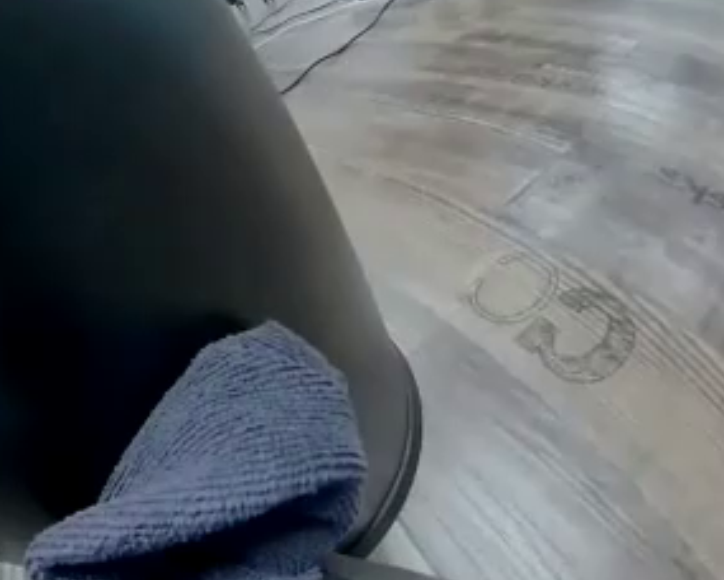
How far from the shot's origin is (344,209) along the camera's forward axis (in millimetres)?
382

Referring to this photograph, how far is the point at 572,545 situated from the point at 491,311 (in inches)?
5.72

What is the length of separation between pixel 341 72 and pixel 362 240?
0.45m

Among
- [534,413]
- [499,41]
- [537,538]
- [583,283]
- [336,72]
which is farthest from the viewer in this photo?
[336,72]

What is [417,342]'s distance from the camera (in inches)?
10.28

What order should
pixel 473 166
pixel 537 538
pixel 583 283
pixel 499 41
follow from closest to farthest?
pixel 537 538
pixel 583 283
pixel 473 166
pixel 499 41

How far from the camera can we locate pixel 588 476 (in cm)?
17.9

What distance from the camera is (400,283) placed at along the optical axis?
300 mm

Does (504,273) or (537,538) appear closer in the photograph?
(537,538)

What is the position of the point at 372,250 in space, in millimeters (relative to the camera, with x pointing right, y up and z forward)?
(9, 33, 333)

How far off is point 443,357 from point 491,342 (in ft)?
0.10

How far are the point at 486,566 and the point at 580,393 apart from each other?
10.5 centimetres

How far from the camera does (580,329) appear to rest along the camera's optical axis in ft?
0.77

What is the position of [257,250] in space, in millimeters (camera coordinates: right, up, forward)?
(-28, 12, 105)

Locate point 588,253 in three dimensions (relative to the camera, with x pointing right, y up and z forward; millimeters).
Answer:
(157, 29, 269)

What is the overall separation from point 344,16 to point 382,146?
723mm

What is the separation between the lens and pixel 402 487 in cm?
19.3

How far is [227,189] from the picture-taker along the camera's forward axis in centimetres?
9.8

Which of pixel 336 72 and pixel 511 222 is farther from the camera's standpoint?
pixel 336 72

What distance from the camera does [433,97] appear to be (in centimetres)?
47.8

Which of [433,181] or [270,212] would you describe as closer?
[270,212]

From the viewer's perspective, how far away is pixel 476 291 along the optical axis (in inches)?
10.85

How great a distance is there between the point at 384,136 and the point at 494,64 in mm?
191
